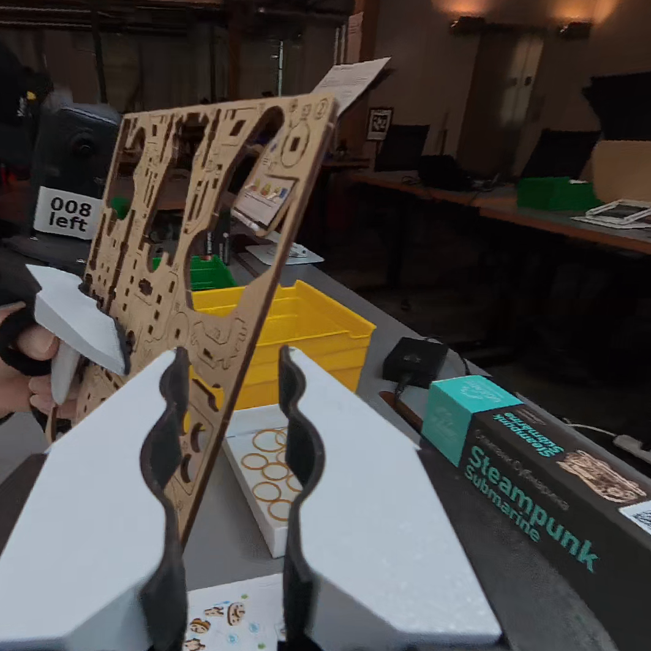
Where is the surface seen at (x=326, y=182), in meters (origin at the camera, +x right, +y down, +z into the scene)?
(-0.051, -1.143, 4.419)

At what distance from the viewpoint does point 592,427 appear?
6.848 feet

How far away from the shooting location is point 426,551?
7.4 centimetres

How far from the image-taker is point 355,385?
63.0cm

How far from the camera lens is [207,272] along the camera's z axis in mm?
953

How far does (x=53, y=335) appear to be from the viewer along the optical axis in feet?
0.742

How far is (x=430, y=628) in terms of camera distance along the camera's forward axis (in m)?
0.062

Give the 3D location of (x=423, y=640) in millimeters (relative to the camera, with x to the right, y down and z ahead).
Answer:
(12, 41, 61)

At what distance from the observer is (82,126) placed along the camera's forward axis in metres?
0.271

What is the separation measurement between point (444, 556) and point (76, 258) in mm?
268

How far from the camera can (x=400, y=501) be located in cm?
8.3

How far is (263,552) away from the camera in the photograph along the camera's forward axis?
15.30 inches

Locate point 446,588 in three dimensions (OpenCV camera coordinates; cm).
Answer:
(1.6, 3.7, 6.8)
